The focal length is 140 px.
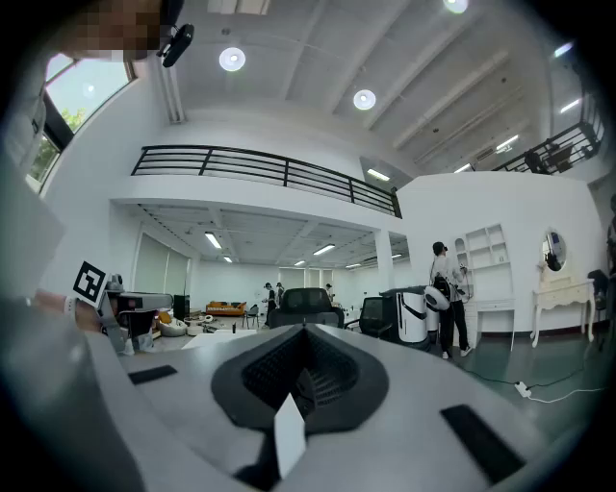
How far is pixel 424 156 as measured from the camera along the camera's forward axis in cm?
424.6

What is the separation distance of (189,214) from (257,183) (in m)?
1.776

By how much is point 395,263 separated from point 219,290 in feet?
25.097

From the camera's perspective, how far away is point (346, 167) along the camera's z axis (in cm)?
332.3

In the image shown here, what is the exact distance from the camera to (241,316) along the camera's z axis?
5842 millimetres

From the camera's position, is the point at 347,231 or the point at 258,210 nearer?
the point at 258,210

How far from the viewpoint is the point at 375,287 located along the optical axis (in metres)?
6.109

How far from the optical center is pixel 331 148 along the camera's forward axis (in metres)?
3.260

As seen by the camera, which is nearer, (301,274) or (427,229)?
(427,229)

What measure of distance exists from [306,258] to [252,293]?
9.501ft

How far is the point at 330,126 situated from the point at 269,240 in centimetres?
371.8

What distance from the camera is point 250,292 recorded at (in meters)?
6.133

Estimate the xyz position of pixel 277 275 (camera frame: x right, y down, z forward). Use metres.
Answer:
(-1.433, 1.081, 6.715)

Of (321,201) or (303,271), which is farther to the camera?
(303,271)

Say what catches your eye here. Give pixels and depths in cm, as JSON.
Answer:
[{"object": "chair", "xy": [306, 300], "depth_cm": 97.2}]

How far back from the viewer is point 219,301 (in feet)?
18.454

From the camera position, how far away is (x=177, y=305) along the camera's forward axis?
10.920ft

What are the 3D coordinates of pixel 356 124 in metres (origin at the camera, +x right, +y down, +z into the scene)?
(1.604, -4.250, 3.759)
